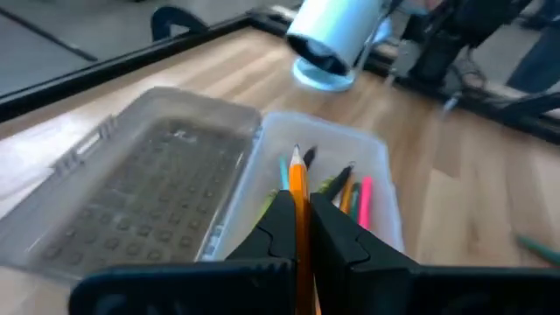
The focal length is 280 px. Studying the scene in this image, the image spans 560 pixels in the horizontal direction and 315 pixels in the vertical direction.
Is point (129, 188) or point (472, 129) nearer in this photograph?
point (129, 188)

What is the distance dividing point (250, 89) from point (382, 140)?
0.198 m

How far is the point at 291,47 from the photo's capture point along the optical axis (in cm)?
43.0

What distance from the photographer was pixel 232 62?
18.30 inches

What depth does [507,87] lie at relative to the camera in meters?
0.526

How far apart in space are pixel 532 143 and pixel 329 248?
530mm

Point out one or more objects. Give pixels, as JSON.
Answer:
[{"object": "orange pencil", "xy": [297, 178]}]

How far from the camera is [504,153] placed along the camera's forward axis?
40.3cm

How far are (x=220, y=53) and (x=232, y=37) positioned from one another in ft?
0.269

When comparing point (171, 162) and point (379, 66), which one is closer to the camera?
point (171, 162)

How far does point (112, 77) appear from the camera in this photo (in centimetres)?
37.6

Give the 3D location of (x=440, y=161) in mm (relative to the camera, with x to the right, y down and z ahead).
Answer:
(203, 1, 362)

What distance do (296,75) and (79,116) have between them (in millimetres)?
302

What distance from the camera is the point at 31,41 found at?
1.988 meters

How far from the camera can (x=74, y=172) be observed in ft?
0.826

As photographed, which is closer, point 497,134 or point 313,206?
point 313,206

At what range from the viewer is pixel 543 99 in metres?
0.431

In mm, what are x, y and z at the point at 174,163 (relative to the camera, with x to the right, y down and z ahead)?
(-106, 3, 278)
